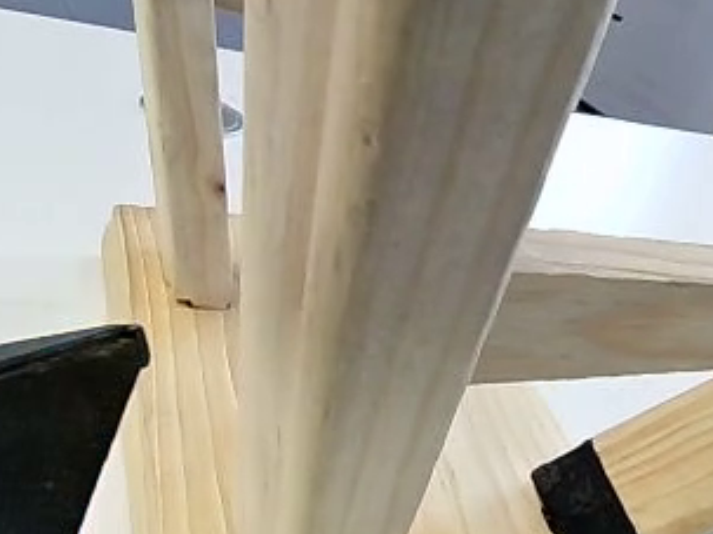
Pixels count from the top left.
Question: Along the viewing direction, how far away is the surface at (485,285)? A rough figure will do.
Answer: It's roughly 8 centimeters from the lens.

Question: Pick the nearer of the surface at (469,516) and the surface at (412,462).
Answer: That's the surface at (412,462).

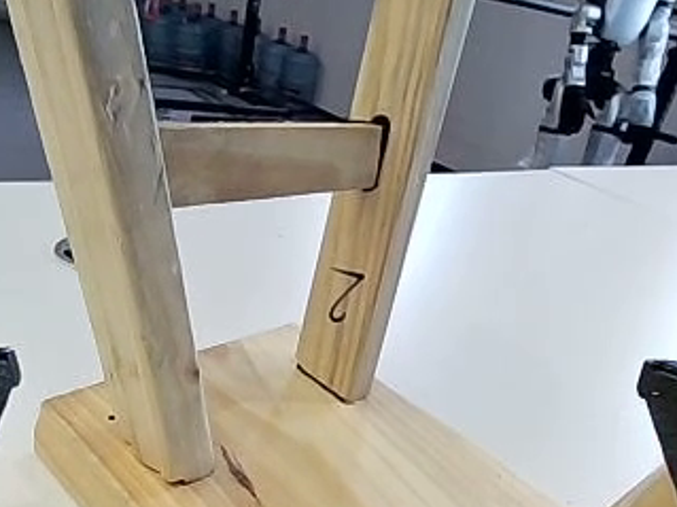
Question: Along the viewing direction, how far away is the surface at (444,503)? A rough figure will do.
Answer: It's roughly 24 centimeters from the lens.

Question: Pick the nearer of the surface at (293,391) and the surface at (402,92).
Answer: That's the surface at (402,92).

